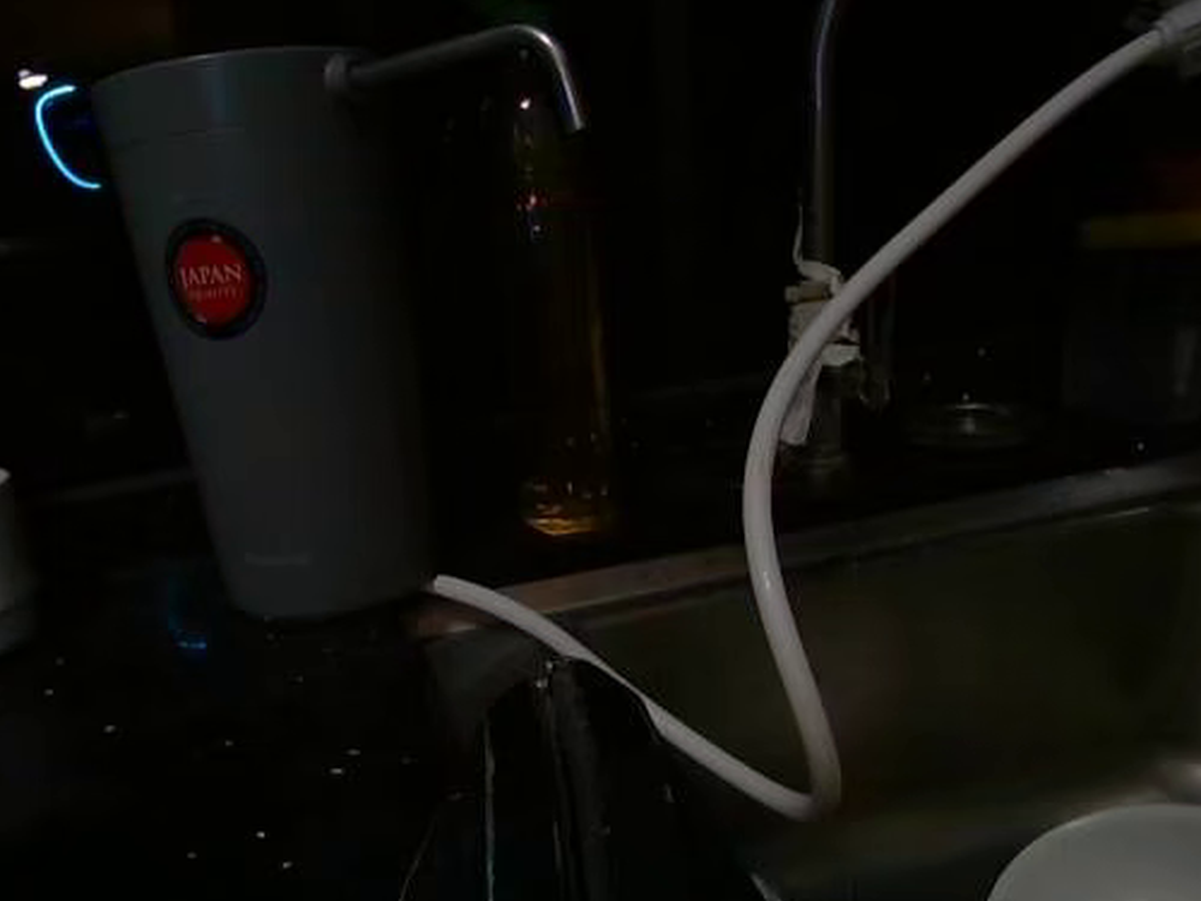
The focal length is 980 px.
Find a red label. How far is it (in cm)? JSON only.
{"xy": [212, 265], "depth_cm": 39.7}
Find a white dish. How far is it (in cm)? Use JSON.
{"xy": [1134, 890], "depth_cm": 47.2}
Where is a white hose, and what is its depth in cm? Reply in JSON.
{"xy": [789, 801], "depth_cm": 40.2}
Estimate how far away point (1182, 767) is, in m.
0.559
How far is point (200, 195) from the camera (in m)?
0.389
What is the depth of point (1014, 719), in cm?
55.4
